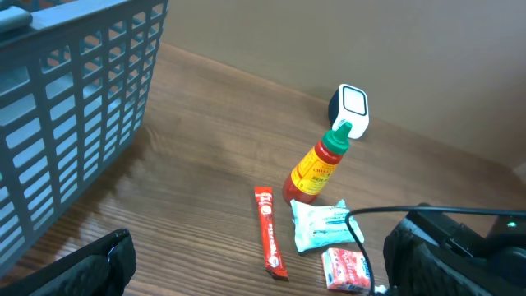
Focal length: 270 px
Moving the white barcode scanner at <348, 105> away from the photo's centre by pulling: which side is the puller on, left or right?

Right

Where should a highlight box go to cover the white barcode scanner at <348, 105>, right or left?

Right

